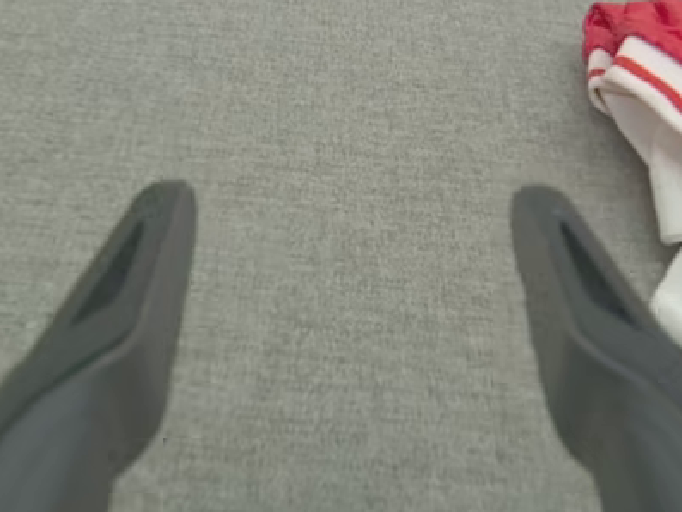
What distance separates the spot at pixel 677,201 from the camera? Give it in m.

0.191

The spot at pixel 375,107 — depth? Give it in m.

0.222

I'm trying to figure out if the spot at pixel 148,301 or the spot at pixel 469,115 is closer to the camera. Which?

spot at pixel 148,301

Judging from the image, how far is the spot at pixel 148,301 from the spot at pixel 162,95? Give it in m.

0.142

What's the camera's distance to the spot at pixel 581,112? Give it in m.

0.228

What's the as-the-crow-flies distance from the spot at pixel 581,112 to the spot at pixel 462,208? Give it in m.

0.056

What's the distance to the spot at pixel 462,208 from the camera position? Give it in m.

0.199

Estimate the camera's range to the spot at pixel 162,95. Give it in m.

0.218

